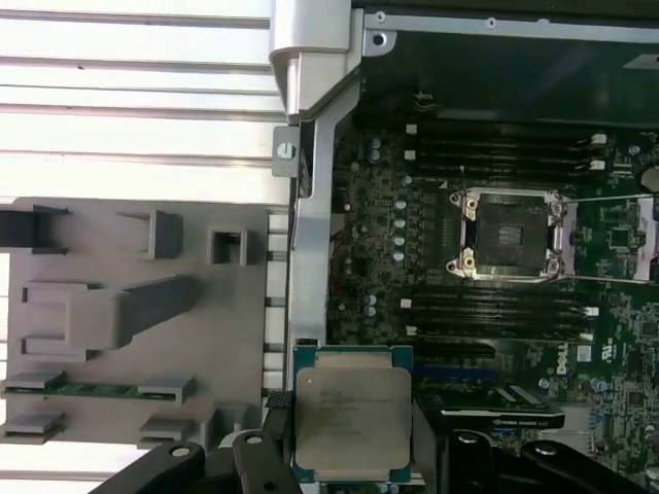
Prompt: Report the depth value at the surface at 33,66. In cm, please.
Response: around 34 cm

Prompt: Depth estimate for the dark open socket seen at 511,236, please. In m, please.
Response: around 0.33 m

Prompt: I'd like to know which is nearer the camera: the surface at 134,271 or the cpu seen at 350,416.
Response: the cpu seen at 350,416

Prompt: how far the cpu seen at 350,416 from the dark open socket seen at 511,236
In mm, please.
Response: around 246 mm

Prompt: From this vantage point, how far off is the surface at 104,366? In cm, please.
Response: around 34 cm

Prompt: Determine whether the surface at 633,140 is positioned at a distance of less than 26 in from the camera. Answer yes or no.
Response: yes

